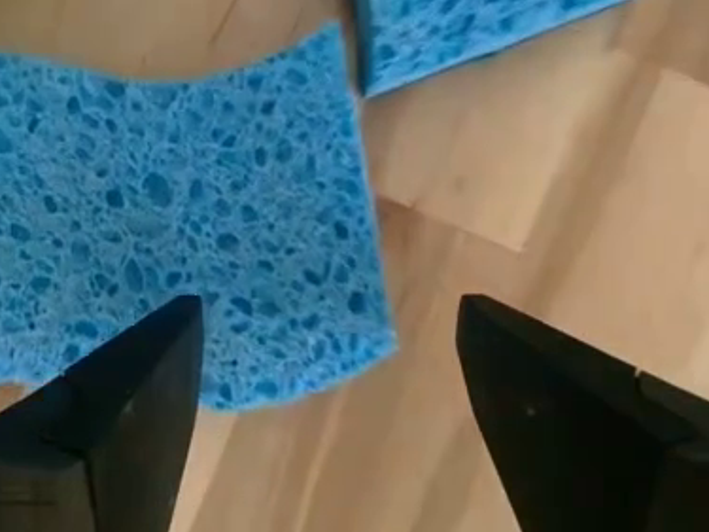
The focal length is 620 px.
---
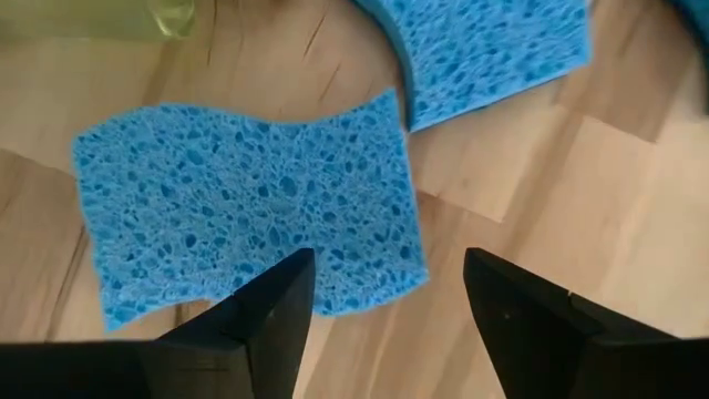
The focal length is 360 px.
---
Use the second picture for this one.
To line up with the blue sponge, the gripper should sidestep left.
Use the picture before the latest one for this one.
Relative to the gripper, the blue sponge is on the left.
